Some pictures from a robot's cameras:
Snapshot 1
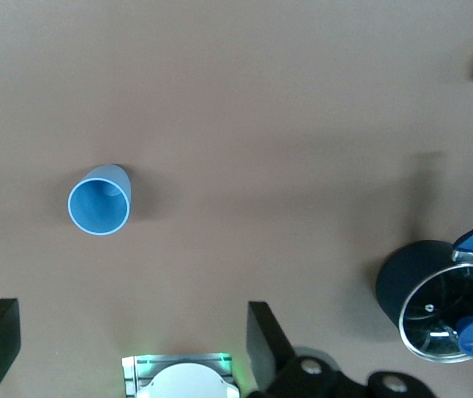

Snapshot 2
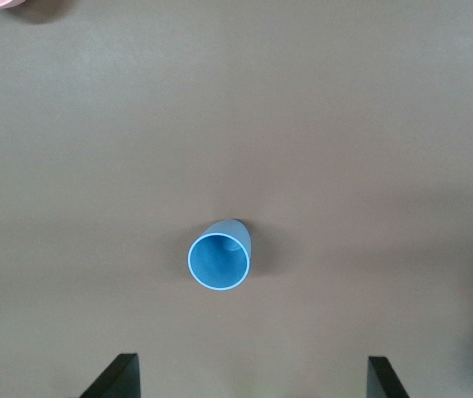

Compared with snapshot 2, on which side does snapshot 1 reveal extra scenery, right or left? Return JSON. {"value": "right"}
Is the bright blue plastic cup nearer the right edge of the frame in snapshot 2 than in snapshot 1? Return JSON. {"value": "yes"}
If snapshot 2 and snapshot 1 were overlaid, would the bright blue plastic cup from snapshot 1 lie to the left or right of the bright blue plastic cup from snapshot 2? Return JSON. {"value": "left"}
